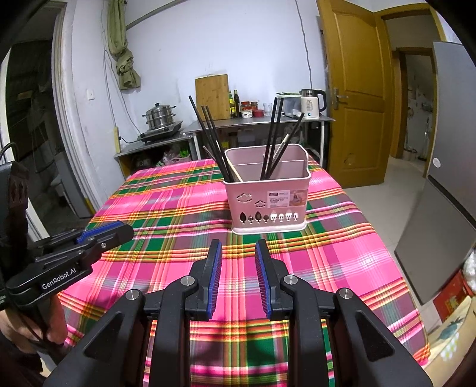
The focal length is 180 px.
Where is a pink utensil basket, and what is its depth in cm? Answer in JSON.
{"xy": [273, 204], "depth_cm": 31.3}
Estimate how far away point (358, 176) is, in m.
1.585
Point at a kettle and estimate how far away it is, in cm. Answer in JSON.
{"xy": [311, 108], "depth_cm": 116.9}
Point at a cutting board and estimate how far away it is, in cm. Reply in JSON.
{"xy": [212, 89], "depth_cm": 145.0}
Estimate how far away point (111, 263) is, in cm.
30.8
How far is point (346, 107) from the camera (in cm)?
121.6
